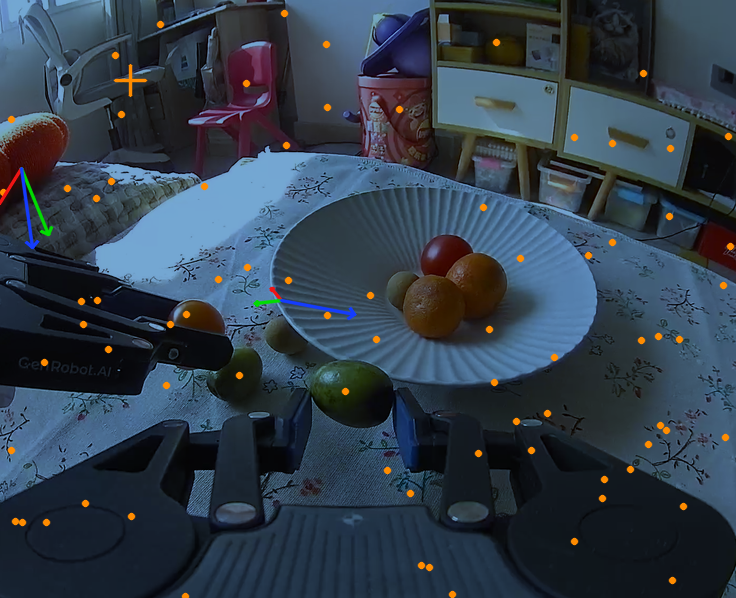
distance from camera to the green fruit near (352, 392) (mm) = 130
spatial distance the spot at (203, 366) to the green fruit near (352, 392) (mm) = 77
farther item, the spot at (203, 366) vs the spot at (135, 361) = spot at (203, 366)
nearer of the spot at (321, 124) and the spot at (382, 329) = spot at (382, 329)
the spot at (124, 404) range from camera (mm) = 207
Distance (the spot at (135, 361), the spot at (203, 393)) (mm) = 115
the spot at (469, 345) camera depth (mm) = 221
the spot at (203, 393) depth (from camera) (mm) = 217
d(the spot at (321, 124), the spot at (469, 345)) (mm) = 1658
